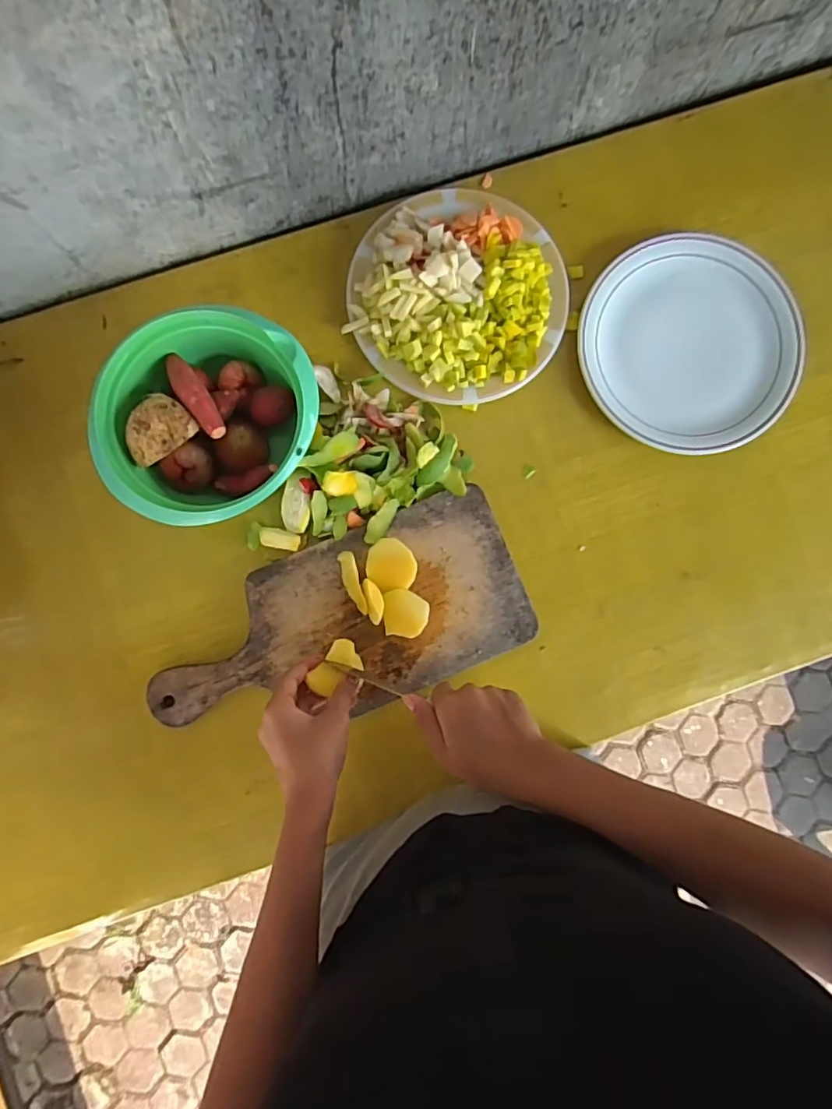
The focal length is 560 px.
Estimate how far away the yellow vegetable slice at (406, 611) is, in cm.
53.3
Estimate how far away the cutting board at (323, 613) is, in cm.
55.0
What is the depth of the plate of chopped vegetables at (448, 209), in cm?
56.2
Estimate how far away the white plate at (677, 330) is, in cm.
57.8
